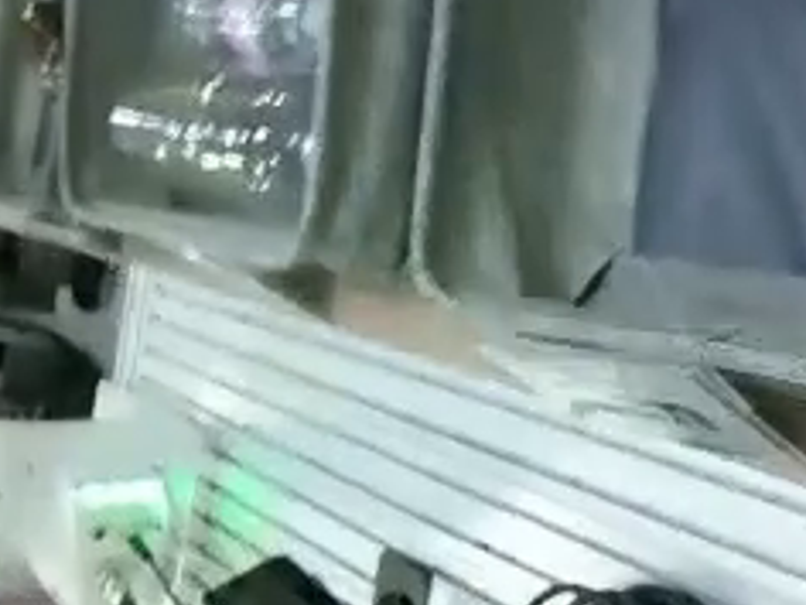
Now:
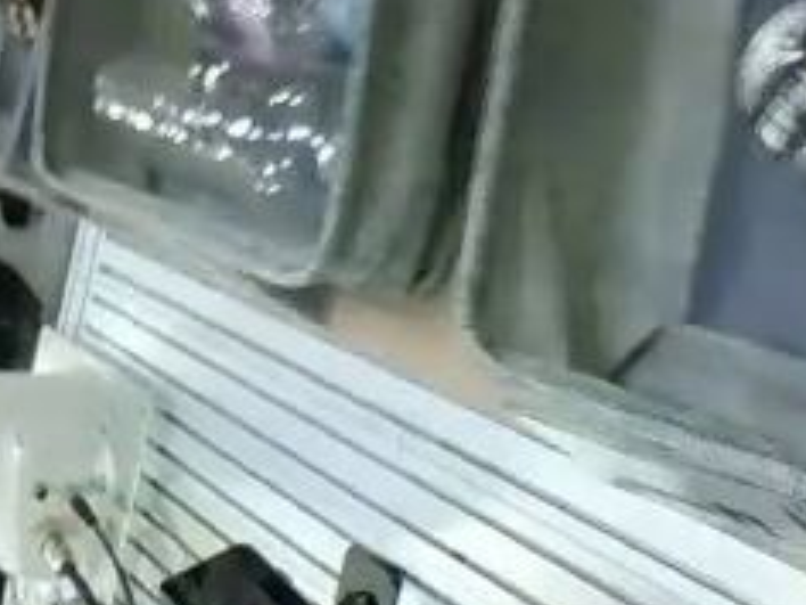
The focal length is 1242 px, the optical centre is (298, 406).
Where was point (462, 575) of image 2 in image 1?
[487, 564]
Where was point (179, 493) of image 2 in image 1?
[229, 524]
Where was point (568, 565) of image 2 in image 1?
[581, 539]
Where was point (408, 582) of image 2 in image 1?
[438, 578]
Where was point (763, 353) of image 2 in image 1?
[702, 271]
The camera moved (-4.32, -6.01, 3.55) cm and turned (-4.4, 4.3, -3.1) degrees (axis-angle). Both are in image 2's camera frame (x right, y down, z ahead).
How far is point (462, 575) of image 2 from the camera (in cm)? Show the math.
Match in image 1: (487, 564)
Lens distortion: small
Corrected for the turn = (487, 564) rotated by (4.4, -4.3, 3.1) degrees = (385, 474)
Shift in y = 474 - 575 = -101 px
Pixels from centre = 474 - 406 = 68 px
Depth = (focal length × move down - pixels from centre × move ahead) / shift = (1242 × (-6.01) - 68 × 3.55) / (-101) = (-7464.42 - 241.4) / (-101) = -7705.82 / (-101) = 76.3 cm
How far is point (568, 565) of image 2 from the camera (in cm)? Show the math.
Match in image 1: (581, 539)
Lens distortion: small
Corrected for the turn = (581, 539) rotated by (4.4, -4.3, 3.1) degrees = (478, 454)
Shift in y = 454 - 565 = -111 px
Pixels from centre = 454 - 406 = 48 px
Depth = (focal length × move down - pixels from centre × move ahead) / shift = (1242 × (-6.01) - 48 × 3.55) / (-111) = (-7464.42 - 170.4) / (-111) = -7634.82 / (-111) = 68.8 cm
